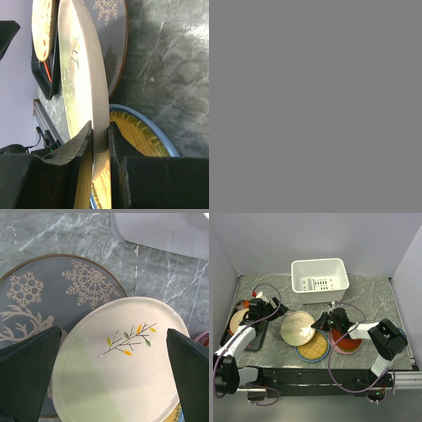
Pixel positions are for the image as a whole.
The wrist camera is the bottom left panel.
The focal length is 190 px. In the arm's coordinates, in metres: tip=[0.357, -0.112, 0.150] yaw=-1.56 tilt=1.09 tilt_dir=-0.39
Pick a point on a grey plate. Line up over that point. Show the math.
Grey plate: pixel (31, 299)
Spot straight below the gripper: (73, 328)
Gap right in the picture ≈ -0.039 m
Gap up in the picture ≈ 0.033 m
Picture right, in the arm's axes = (cos(yaw), sin(yaw)) = (cos(-1.56), sin(-1.56)) = (0.011, -1.000)
Picture up, in the arm's axes = (-sin(yaw), cos(yaw)) = (1.000, 0.011)
Move = gap right * picture right + gap up * picture up = -0.039 * (0.011, -1.000) + 0.033 * (1.000, 0.011) = (0.033, 0.039) m
New position = tip + move = (0.357, -0.112) + (0.033, 0.039) = (0.390, -0.073) m
Length of the move = sqrt(0.033^2 + 0.039^2) = 0.051 m
Already lined up (within 0.02 m)? 0.051 >= 0.02, so no
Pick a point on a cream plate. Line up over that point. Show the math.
Cream plate: pixel (121, 360)
Spot straight below the gripper: (73, 328)
Gap right in the picture ≈ 0.071 m
Gap up in the picture ≈ -0.045 m
Picture right, in the arm's axes = (cos(yaw), sin(yaw)) = (cos(-1.56), sin(-1.56)) = (0.011, -1.000)
Picture up, in the arm's axes = (-sin(yaw), cos(yaw)) = (1.000, 0.011)
Move = gap right * picture right + gap up * picture up = 0.071 * (0.011, -1.000) + (-0.045) * (1.000, 0.011) = (-0.044, -0.071) m
New position = tip + move = (0.357, -0.112) + (-0.044, -0.071) = (0.313, -0.183) m
Length of the move = sqrt((-0.044)^2 + (-0.071)^2) = 0.084 m
Already lined up (within 0.02 m)? 0.084 >= 0.02, so no
